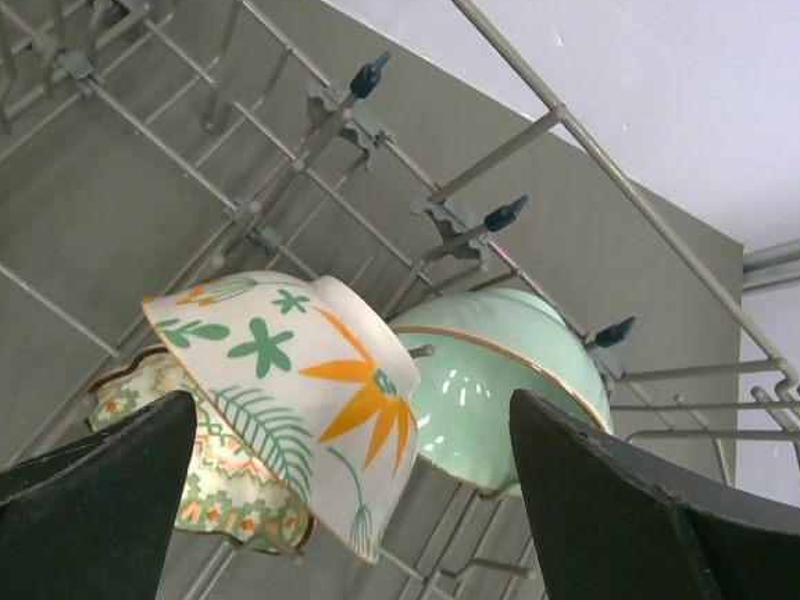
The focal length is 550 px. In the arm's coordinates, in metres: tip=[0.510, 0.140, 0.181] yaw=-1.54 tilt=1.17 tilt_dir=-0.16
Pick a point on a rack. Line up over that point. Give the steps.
Rack: pixel (52, 65)
Where the gripper would land: (340, 405)
Gap right in the image ≈ -0.102 m
Gap up in the image ≈ 0.155 m
Image right, in the arm's axes = (cos(yaw), sin(yaw)) = (cos(-1.54), sin(-1.54)) = (0.031, -1.000)
Image up, in the arm's axes = (-sin(yaw), cos(yaw)) = (1.000, 0.031)
Move = gap right · image right + gap up · image up = -0.102 · (0.031, -1.000) + 0.155 · (1.000, 0.031) = (0.152, 0.107) m
Goal = tip + move = (0.510, 0.140) + (0.152, 0.107) = (0.662, 0.247) m
Length of the move = √(0.152² + 0.107²) = 0.186 m
Lined up before the move (within 0.02 m)? 0.186 ≥ 0.02, so no
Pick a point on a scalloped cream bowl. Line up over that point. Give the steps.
Scalloped cream bowl: pixel (296, 361)
Where the gripper would land: (340, 405)
Gap right in the image ≈ -0.013 m
Gap up in the image ≈ 0.012 m
Image right, in the arm's axes = (cos(yaw), sin(yaw)) = (cos(-1.54), sin(-1.54)) = (0.031, -1.000)
Image up, in the arm's axes = (-sin(yaw), cos(yaw)) = (1.000, 0.031)
Move = gap right · image right + gap up · image up = -0.013 · (0.031, -1.000) + 0.012 · (1.000, 0.031) = (0.012, 0.013) m
Goal = tip + move = (0.510, 0.140) + (0.012, 0.013) = (0.522, 0.153) m
Length of the move = √(0.012² + 0.013²) = 0.018 m
Lined up before the move (within 0.02 m)? 0.018 < 0.02, so yes
